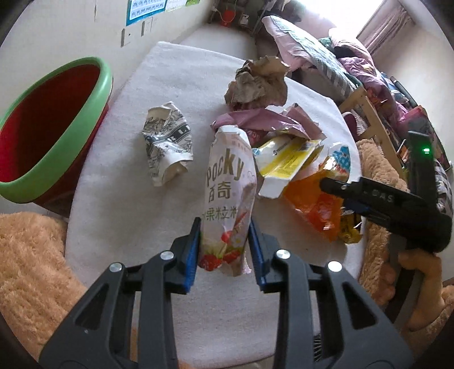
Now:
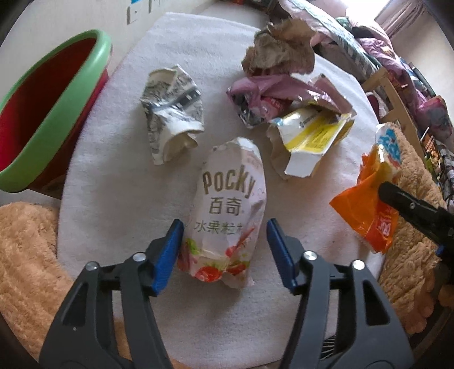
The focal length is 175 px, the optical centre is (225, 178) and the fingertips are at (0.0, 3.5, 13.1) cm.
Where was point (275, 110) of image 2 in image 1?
[251, 140]
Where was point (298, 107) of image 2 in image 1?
[273, 136]
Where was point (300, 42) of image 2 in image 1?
[276, 77]
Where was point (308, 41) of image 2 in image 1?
[282, 76]
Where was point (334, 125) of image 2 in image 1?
[303, 152]
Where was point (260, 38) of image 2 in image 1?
[240, 76]
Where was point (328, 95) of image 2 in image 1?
[299, 123]
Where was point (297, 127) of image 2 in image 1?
[271, 155]
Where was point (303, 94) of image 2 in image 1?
[276, 125]
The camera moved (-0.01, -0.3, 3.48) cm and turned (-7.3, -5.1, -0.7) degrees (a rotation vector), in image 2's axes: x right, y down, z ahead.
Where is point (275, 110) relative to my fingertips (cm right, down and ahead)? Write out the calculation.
Match in image 1: (251, 140)
Lens distortion: small
Corrected for the turn = (251, 140) rotated by (7.3, 5.1, 0.7) degrees = (269, 115)
Disparity in x = 269 - 275 = -6 px, too small to triangulate
Estimated depth ~ 16.0 cm
Right of the camera ~ 4.9 cm
Down from the camera ~ -6.9 cm
From the fingertips = (right, down, depth) - fingertips = (4.9, -6.9, 16.0) - (0.0, 3.5, 13.1) = (4.9, -10.4, 2.9) cm
Between the fingers? no
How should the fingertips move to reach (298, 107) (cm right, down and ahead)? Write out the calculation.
Match in image 1: (273, 136)
Lens distortion: too large to triangulate
Estimated depth ~ 16.8 cm
Right of the camera ~ 8.0 cm
Down from the camera ~ -7.9 cm
From the fingertips = (right, down, depth) - fingertips = (8.0, -7.9, 16.8) - (0.0, 3.5, 13.1) = (8.0, -11.4, 3.7) cm
Between the fingers? no
